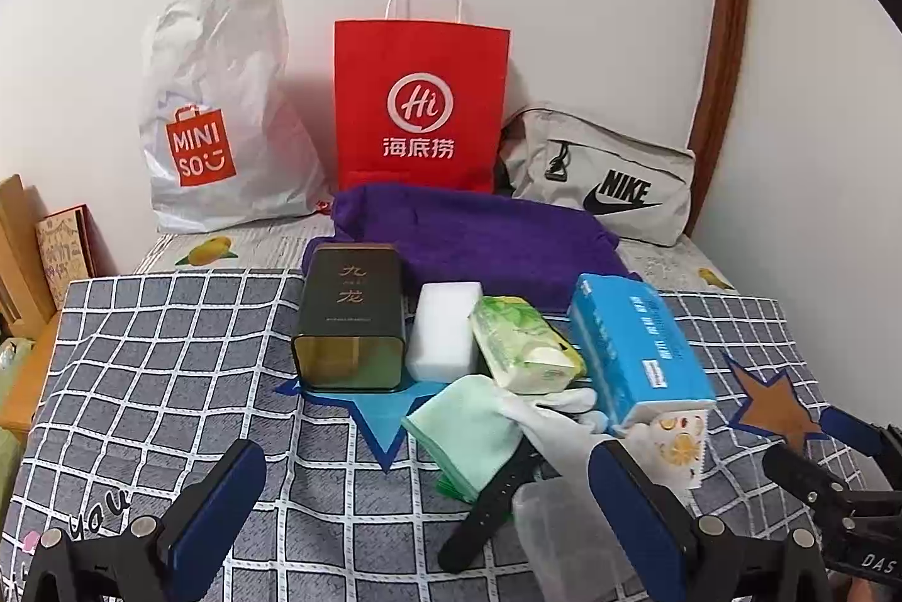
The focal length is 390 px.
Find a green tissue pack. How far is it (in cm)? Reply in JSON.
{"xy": [525, 347], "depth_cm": 24.9}
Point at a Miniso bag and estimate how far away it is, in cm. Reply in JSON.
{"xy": [221, 114], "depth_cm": 34.1}
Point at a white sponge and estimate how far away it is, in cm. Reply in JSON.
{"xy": [445, 329], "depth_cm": 30.8}
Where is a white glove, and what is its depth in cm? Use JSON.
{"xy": [555, 417], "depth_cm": 23.2}
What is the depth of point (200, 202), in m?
0.421
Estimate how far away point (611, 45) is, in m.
0.493
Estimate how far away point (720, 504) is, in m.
0.218
